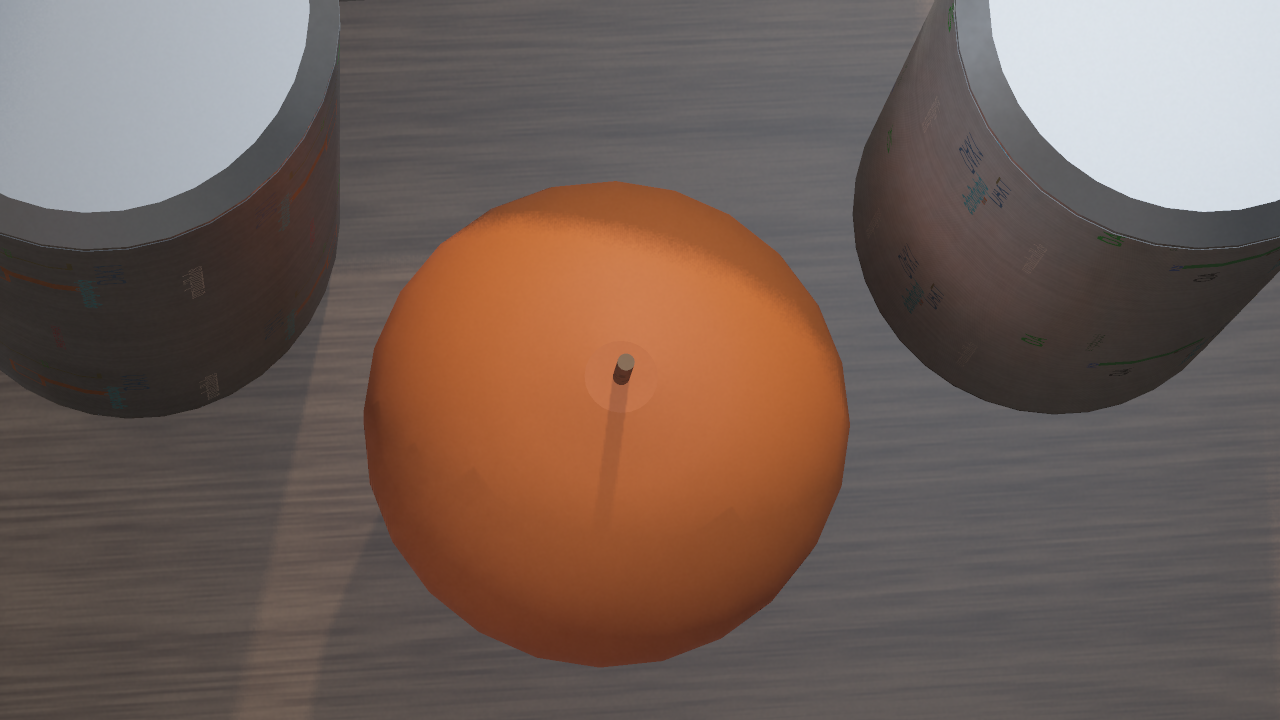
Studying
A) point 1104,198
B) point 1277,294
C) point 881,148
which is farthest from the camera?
point 1277,294

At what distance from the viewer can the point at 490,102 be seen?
671mm

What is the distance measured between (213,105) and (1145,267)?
131 mm

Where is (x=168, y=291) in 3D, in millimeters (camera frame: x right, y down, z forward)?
(-66, -10, 570)

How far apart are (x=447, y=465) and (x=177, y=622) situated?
74 millimetres

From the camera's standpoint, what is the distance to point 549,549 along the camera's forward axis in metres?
0.594

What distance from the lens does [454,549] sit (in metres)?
0.602

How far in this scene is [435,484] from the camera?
23.59 inches

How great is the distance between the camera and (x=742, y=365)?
59.7 cm

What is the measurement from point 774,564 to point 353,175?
10.8 centimetres

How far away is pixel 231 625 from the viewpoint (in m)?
0.649

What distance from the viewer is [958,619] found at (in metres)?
0.658

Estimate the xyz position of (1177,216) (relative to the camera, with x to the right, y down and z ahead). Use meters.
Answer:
(0.073, -0.019, 0.549)

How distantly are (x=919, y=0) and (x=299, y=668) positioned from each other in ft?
0.502

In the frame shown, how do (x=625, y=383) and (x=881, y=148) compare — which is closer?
(x=625, y=383)

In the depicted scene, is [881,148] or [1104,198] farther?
[881,148]

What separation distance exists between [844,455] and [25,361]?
0.127 meters

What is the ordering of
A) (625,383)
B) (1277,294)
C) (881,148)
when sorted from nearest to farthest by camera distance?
(625,383)
(881,148)
(1277,294)

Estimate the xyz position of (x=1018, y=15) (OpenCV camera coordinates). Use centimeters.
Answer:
(5.2, -4.7, 55.2)

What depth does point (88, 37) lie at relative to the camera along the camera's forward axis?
1.778 feet

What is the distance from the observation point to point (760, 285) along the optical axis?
0.606 meters

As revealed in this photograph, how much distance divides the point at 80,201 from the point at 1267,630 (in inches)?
8.89

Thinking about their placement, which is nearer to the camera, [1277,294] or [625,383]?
[625,383]
